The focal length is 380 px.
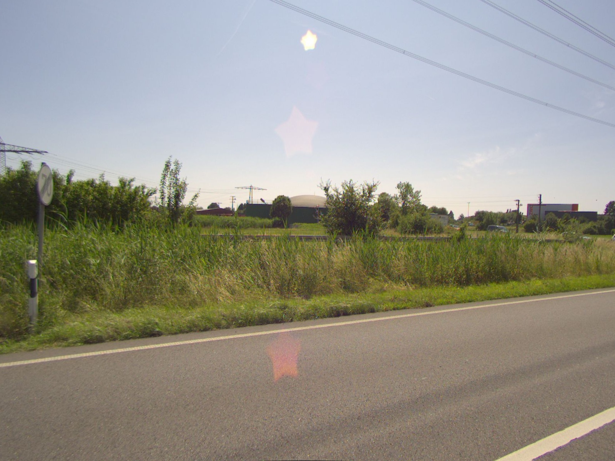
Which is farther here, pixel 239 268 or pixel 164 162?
pixel 164 162

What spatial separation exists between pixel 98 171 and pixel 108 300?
26.7 ft

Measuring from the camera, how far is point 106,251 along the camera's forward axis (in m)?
8.19

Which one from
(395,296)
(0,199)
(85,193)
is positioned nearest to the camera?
(395,296)

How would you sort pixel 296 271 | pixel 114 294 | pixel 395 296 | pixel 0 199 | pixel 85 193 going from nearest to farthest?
1. pixel 114 294
2. pixel 395 296
3. pixel 296 271
4. pixel 0 199
5. pixel 85 193

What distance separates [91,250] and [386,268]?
765 cm

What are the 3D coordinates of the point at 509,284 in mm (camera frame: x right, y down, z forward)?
(5766, 1471, 10835)

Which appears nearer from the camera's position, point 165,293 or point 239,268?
point 165,293

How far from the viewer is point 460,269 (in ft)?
38.9

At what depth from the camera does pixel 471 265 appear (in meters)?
12.2

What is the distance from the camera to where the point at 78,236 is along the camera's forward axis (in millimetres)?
7341

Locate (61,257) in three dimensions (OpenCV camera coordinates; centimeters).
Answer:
(-489, 51, 751)

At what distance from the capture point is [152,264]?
7.86 metres

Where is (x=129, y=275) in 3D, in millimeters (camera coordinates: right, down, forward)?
(-3554, 858, 7541)

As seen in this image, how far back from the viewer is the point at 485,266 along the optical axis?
12395 mm

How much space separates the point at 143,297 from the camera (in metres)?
7.50

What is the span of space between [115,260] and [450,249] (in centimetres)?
963

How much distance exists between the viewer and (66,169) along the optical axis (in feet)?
45.9

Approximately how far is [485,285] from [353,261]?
372 centimetres

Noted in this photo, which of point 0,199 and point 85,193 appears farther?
point 85,193

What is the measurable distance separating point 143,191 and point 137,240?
9.09m

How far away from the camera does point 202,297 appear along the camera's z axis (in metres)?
7.89

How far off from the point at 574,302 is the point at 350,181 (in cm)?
1299
